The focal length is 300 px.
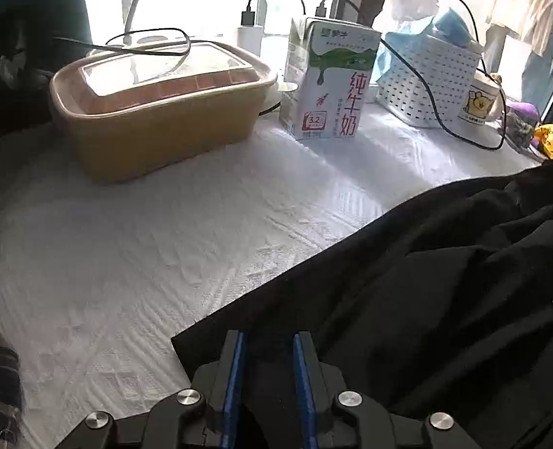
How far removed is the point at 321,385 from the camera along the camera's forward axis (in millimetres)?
79

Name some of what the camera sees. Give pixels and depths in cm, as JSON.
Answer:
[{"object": "milk carton", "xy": [331, 84], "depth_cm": 22.2}, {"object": "black pants", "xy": [443, 294], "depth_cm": 13.6}, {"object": "brown lidded box", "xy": [165, 103], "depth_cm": 15.4}]

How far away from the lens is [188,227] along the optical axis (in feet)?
0.54

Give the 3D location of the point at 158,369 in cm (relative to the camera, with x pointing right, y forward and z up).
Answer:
(-5.0, 10.9, -6.0)

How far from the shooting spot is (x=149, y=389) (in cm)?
10.2

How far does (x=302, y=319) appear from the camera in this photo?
13.0 cm

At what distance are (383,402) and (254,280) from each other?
3.33 inches

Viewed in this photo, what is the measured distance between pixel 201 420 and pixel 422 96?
13.63 inches

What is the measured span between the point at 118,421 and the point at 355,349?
9.7 cm

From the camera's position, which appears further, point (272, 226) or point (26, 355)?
point (272, 226)

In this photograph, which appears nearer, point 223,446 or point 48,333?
point 223,446

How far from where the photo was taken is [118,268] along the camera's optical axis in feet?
0.46

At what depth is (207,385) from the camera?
80 mm

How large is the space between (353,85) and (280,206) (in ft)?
0.43

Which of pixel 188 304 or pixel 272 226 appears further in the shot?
pixel 272 226

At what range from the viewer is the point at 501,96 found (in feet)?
1.13

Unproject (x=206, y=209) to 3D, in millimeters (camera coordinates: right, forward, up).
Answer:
(-42, 178, 10)

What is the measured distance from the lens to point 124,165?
6.85 inches
